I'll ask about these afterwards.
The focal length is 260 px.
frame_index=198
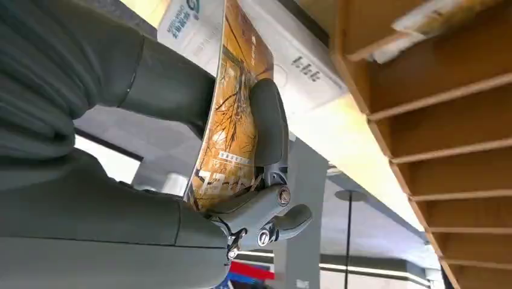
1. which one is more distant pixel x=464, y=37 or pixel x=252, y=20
pixel x=252, y=20
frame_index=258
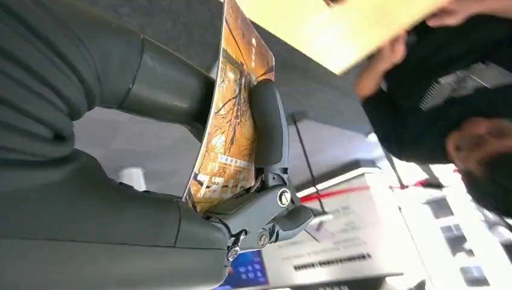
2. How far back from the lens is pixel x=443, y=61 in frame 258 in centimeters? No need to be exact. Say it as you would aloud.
seventy-three centimetres
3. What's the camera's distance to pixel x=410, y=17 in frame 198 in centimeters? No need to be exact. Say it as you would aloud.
nine centimetres
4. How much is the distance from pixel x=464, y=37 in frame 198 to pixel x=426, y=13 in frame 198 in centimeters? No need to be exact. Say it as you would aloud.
three centimetres
